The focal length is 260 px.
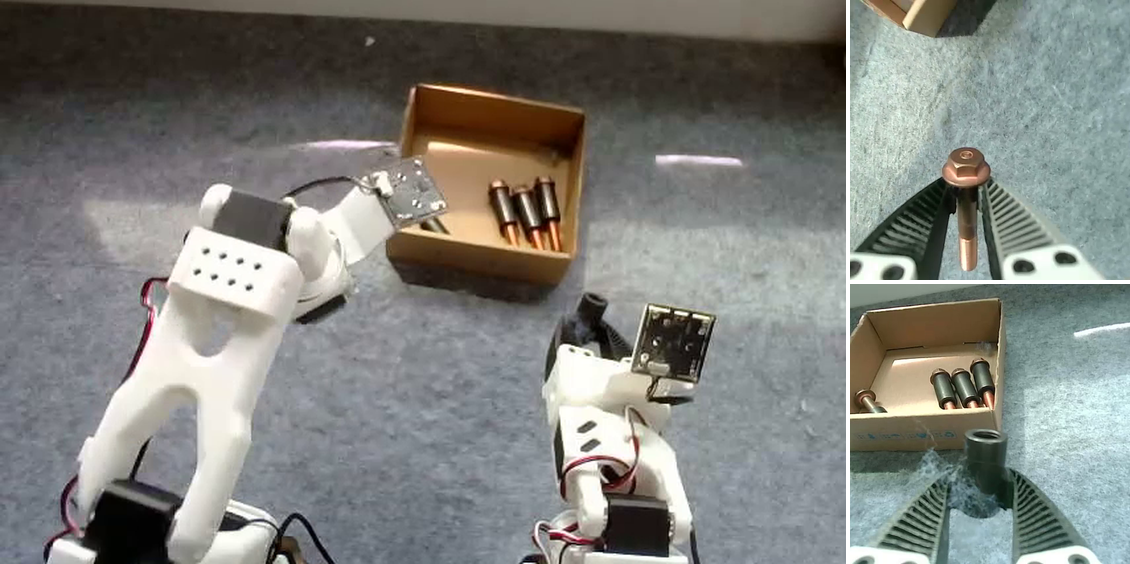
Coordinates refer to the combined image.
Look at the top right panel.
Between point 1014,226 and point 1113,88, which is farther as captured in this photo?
point 1113,88

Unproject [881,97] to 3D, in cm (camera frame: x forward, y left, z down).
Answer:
(21.5, 9.1, -3.5)

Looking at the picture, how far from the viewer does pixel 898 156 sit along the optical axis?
228mm

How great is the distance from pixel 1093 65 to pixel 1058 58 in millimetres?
25

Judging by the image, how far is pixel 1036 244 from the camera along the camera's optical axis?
8.4 centimetres

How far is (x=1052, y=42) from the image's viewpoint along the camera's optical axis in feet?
0.616

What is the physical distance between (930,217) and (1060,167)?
5.44 inches

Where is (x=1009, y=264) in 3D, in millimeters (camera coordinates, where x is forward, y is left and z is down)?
(74, -5, 35)

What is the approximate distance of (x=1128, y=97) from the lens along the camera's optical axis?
0.630 ft

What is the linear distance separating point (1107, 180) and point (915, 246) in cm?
17.0

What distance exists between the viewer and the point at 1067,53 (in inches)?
7.43

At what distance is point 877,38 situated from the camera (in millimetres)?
202

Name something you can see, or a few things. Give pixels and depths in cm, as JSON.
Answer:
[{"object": "box", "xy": [926, 14], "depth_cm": 15.6}, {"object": "copper bolt", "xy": [965, 169], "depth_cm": 11.2}]

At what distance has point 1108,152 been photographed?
0.669 ft

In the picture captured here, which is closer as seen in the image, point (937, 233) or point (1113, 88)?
point (937, 233)

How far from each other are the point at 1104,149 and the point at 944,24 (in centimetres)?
15.1

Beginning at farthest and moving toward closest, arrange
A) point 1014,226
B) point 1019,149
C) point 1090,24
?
point 1019,149
point 1090,24
point 1014,226

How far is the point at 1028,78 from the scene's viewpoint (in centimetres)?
19.7
